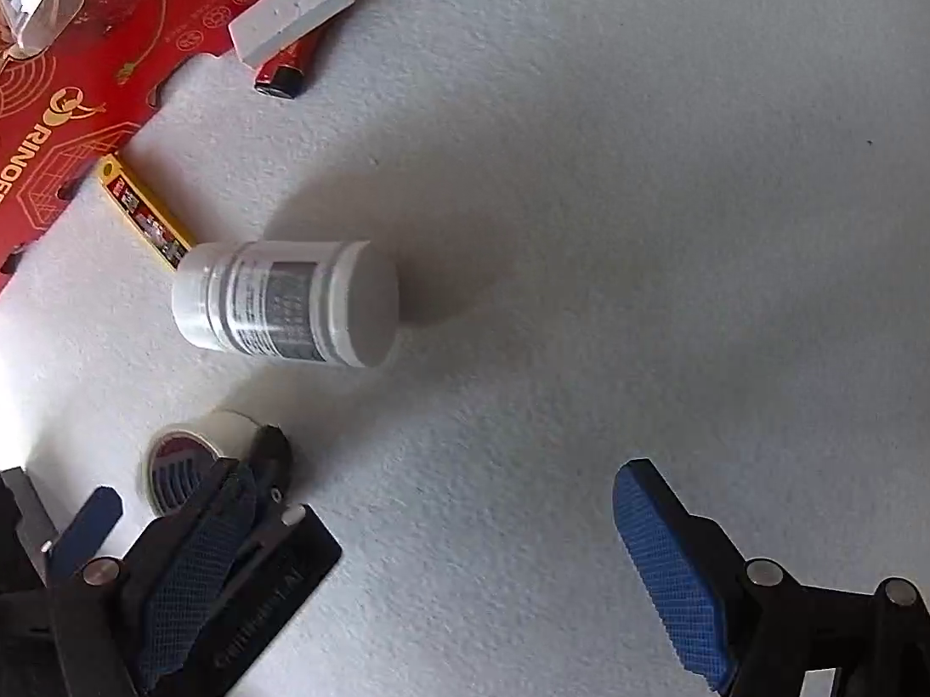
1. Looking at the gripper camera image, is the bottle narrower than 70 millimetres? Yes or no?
yes
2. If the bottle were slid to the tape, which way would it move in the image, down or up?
down
